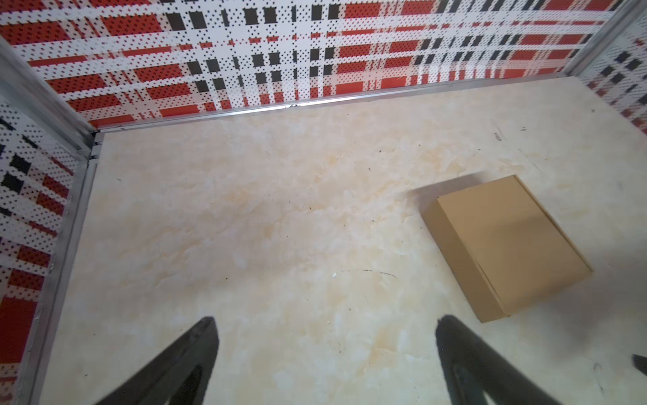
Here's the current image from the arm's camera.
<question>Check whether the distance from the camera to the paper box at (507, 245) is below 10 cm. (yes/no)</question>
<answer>No.</answer>
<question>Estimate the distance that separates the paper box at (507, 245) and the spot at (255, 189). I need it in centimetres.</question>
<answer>36.7 cm.</answer>
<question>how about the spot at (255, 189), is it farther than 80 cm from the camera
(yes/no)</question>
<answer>No.</answer>
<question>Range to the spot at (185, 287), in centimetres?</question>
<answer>28.9 cm.</answer>
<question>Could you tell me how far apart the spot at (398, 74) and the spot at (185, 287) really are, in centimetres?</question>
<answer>58.2 cm.</answer>
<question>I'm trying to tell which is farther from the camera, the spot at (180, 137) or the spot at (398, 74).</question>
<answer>The spot at (398, 74).</answer>
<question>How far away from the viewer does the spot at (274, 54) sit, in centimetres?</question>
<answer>42.4 cm.</answer>
